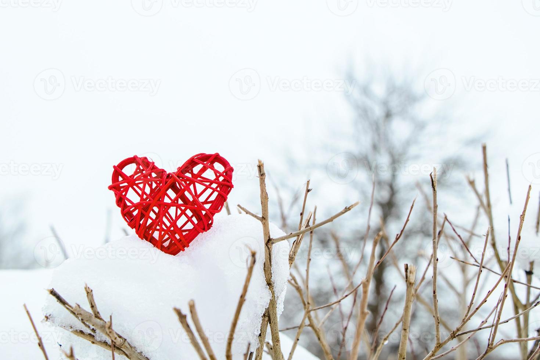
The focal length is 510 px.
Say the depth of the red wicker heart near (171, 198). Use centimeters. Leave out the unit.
44.4
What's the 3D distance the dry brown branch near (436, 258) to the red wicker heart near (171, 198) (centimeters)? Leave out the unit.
22.4
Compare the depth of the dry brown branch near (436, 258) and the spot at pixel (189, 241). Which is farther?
spot at pixel (189, 241)
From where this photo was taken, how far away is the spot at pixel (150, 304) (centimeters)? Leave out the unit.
39.6
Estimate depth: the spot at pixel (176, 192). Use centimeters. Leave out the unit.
45.2
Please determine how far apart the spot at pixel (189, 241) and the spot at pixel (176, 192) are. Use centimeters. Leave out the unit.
4.5
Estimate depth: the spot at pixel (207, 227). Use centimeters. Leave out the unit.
45.0
